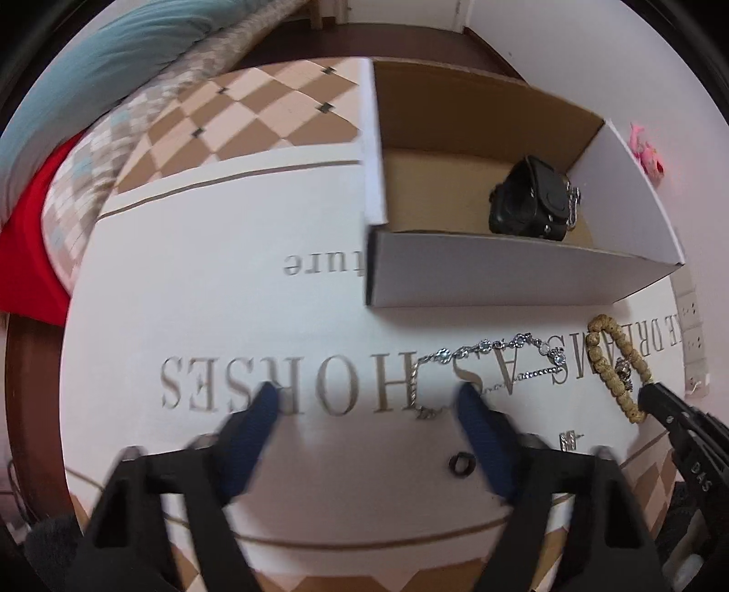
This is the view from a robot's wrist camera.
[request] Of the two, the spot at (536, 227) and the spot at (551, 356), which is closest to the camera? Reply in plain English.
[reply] The spot at (536, 227) is the nearer one.
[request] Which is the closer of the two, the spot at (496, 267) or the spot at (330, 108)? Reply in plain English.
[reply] The spot at (496, 267) is in front.
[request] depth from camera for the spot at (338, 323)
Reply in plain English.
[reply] I'd estimate 5.4 inches.
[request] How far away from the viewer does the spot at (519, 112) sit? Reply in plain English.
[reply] 5.0 inches.
